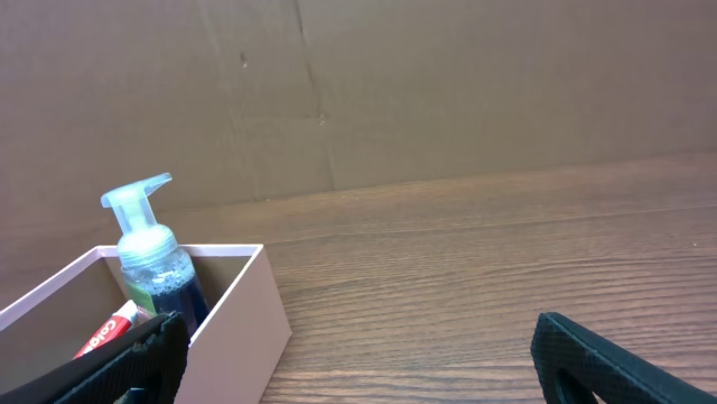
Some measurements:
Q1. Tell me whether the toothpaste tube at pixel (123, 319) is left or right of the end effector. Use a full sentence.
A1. To reach the toothpaste tube at pixel (123, 319), the hand has to go left.

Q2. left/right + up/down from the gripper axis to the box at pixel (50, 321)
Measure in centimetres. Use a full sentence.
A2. Aligning the claw with the box at pixel (50, 321) in the gripper frame takes 26.3 centimetres to the left and 15.2 centimetres down.

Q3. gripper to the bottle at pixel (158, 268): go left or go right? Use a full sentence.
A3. For alignment with the bottle at pixel (158, 268), the direction of travel is left.

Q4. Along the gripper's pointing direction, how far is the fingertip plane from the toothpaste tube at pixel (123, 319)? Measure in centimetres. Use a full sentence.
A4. The gripper's remaining advance to be level with the toothpaste tube at pixel (123, 319) is 18.5 centimetres.

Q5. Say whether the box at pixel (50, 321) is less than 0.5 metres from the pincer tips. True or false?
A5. True.

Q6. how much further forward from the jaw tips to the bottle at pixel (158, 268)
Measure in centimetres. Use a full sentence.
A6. Looking down the gripper's axis, the fingertips are behind the bottle at pixel (158, 268) by 16.1 centimetres.

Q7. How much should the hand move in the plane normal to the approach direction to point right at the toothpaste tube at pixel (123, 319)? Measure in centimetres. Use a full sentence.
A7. To center the toothpaste tube at pixel (123, 319) on the tool axis, the gripper moves 21.6 centimetres to the left and 16.8 centimetres down.

